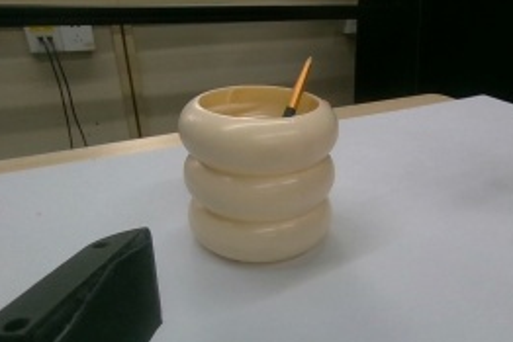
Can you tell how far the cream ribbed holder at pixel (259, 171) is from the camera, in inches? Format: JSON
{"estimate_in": 10}
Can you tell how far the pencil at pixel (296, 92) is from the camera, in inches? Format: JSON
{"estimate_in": 12}
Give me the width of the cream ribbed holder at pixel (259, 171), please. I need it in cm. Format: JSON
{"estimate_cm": 10}
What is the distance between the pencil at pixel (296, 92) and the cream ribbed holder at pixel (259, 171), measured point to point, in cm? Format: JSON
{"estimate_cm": 8}
